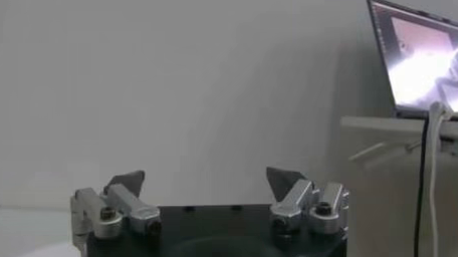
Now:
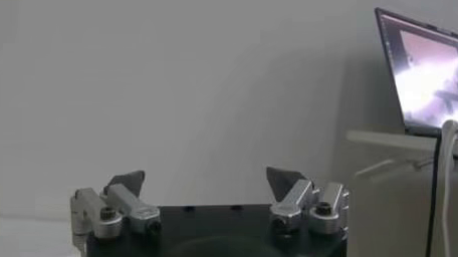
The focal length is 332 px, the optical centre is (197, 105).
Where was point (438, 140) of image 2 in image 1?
[426, 121]
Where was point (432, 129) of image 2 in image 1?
[421, 111]
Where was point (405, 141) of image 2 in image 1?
[396, 124]
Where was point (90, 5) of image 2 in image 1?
[87, 1]
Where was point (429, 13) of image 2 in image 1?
[421, 0]
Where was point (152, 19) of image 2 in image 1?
[147, 13]
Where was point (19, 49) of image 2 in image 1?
[19, 46]
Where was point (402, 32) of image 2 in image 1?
[393, 19]
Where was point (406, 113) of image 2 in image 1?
[398, 99]
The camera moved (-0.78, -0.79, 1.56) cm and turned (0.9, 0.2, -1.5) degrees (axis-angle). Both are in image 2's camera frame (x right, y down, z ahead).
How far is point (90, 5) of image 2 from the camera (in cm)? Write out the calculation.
Same point in image 1: (87, 1)
Lens distortion: small
With the camera's turn undone = (87, 1) rotated by (-0.9, -0.2, 1.5) degrees = (89, 4)
Parallax in x = 89 - 90 = -1 px, too small to triangulate
Depth: about 54.2 cm
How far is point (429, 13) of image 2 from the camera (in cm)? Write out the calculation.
Same point in image 1: (421, 0)
Lens distortion: small
With the camera's turn undone = (421, 0) rotated by (-0.9, -0.2, 1.5) degrees = (421, 12)
Parallax in x = 421 - 429 = -8 px, too small to triangulate
Depth: about 75.0 cm
